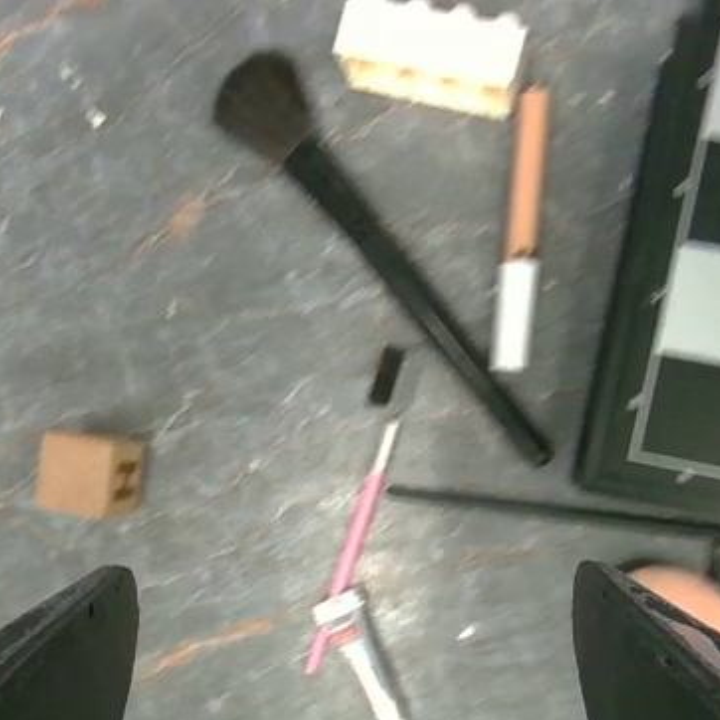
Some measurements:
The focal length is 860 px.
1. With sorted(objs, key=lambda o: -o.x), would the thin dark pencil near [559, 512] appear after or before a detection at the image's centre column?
before
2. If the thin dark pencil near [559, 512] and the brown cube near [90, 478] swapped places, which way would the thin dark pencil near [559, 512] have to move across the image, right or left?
left
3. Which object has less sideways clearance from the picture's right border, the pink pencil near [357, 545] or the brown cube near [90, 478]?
the pink pencil
